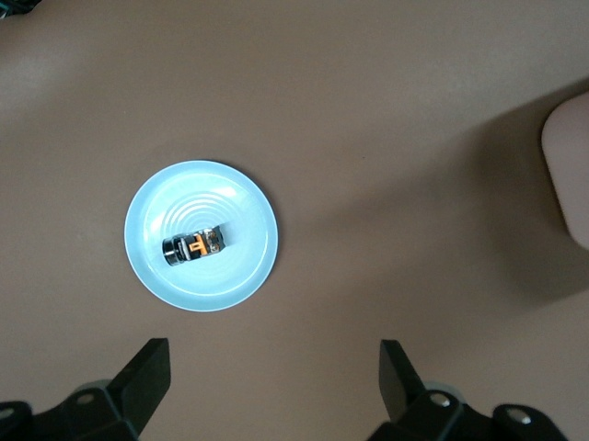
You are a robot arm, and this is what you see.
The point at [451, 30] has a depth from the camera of 421mm.
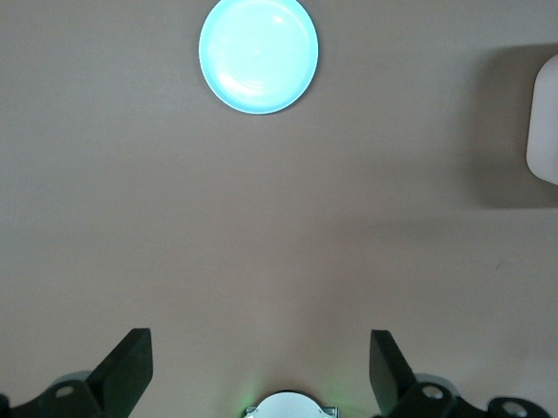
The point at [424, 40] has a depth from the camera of 566mm.
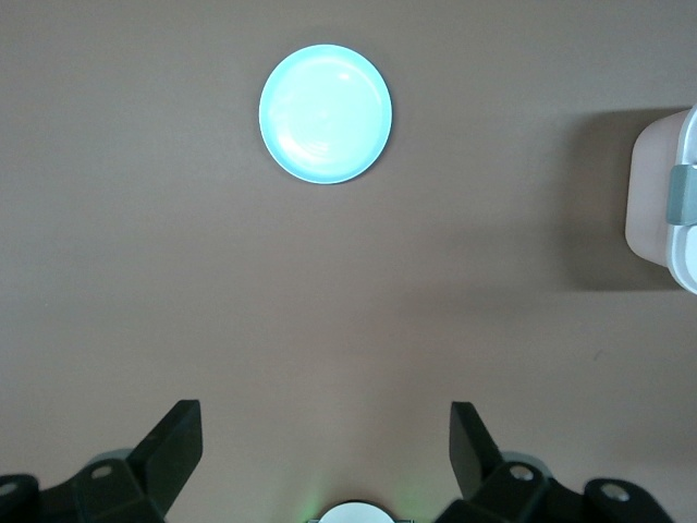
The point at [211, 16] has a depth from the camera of 581mm.
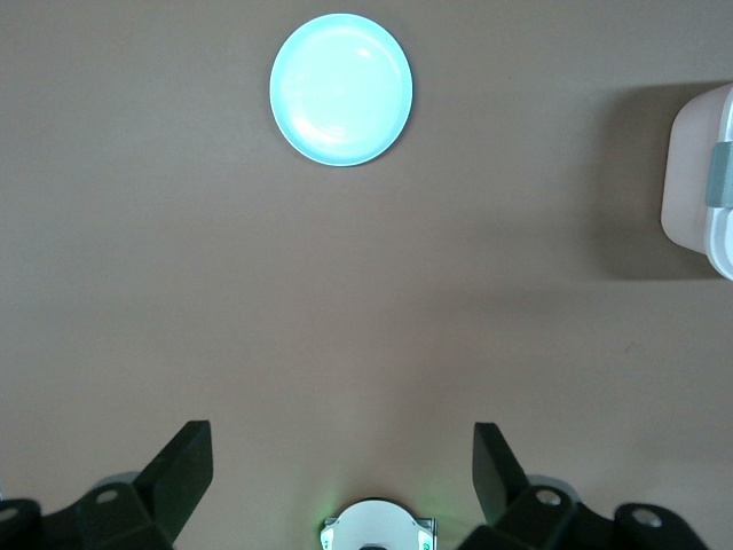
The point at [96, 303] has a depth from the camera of 676mm.
